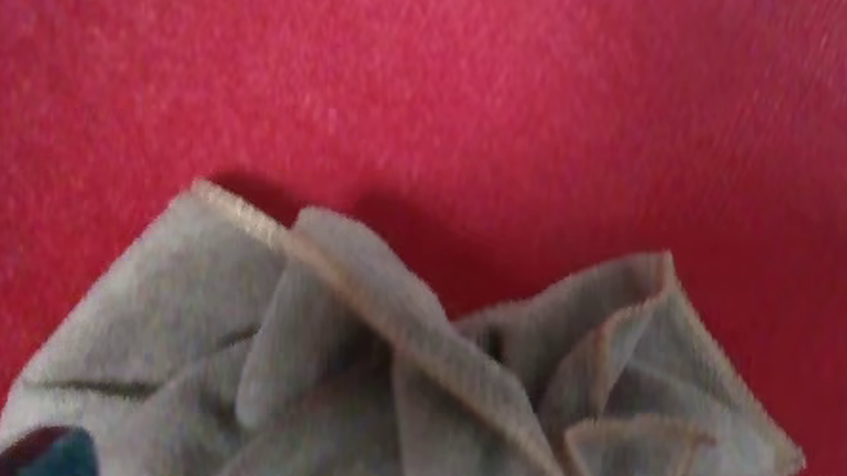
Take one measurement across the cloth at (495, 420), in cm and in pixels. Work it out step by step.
Real size: about 18.4 cm
Endpoints: (0, 420), (771, 420)
Apparent size = 771 - 0 = 771 px
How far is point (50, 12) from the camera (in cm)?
26.8
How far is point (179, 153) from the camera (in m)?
0.273
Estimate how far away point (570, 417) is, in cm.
26.1
